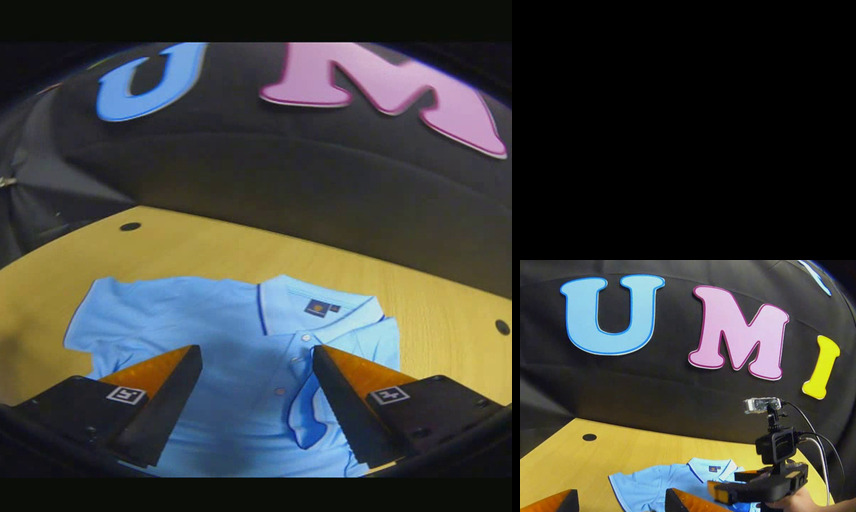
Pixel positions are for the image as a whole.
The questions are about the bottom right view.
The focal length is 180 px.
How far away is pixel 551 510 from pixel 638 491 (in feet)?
1.12

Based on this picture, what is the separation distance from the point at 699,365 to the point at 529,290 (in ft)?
2.35

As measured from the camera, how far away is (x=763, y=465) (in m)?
0.57

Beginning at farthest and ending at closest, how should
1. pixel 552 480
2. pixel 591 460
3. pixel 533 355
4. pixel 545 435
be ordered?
pixel 545 435
pixel 533 355
pixel 591 460
pixel 552 480

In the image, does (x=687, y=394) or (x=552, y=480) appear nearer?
(x=552, y=480)

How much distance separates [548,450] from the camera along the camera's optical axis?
400 millimetres

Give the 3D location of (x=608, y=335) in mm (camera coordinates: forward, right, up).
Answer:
(507, -234, 188)

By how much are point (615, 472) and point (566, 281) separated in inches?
28.97

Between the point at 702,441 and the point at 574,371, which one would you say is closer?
the point at 574,371

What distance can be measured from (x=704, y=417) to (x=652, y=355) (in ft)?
1.03

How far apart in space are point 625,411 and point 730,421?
1.343 ft

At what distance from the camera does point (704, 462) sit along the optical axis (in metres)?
0.53

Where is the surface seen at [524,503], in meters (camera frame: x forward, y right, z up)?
(0.181, -0.327, -0.284)

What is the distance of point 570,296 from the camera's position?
17.57 inches

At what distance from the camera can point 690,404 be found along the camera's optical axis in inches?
25.00

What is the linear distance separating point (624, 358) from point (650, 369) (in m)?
0.09

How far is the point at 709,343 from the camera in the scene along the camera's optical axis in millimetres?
552

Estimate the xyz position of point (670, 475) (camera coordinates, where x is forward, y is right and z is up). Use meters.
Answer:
(0.441, -0.034, -0.278)

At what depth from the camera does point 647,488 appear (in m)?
0.37

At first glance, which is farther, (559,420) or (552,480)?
(559,420)

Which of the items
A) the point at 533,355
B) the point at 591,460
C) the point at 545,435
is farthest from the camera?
the point at 545,435

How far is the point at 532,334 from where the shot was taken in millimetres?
454

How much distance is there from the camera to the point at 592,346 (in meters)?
0.51
